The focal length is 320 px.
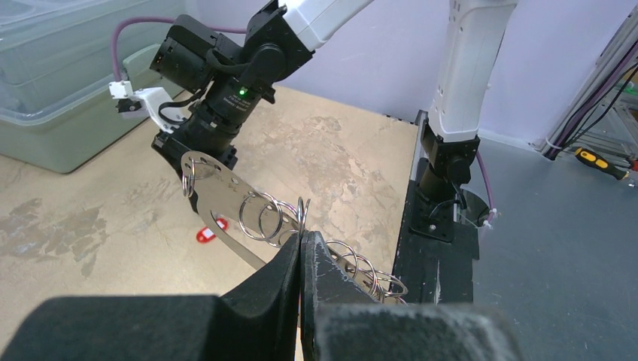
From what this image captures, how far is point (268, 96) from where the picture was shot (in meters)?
0.367

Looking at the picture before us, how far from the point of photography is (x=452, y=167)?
0.469 metres

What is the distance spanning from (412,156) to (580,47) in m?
0.368

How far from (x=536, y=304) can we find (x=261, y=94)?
0.462 m

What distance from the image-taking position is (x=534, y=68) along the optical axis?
0.649 meters

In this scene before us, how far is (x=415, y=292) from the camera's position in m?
0.439

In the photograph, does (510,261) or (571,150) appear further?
(571,150)

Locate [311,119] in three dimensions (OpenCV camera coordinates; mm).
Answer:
(-29, -140, 714)

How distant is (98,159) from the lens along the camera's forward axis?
54.0cm

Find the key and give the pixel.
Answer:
[203, 235]

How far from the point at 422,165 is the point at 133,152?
20.72 inches

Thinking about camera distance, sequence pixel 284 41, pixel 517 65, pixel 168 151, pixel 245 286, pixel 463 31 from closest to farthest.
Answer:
1. pixel 245 286
2. pixel 284 41
3. pixel 463 31
4. pixel 168 151
5. pixel 517 65

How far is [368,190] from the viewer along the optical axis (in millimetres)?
575

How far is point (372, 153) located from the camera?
2.152ft

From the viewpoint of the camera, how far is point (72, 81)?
46.3 cm

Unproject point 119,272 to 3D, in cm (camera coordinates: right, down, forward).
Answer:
(-25.8, 11.2, 40.3)

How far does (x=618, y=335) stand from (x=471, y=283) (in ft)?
0.650

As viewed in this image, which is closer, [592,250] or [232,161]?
[232,161]
